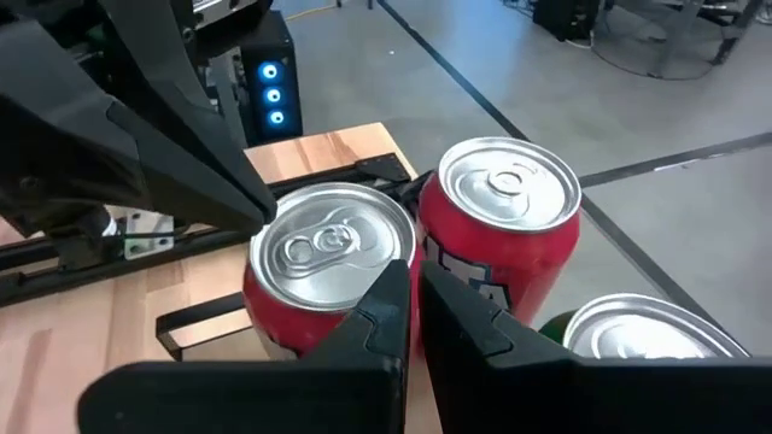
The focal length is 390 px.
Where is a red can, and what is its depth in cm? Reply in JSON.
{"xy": [502, 192], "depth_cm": 14.6}
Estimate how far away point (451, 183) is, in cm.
15.1
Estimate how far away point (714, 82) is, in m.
2.508
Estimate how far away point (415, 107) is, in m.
2.239
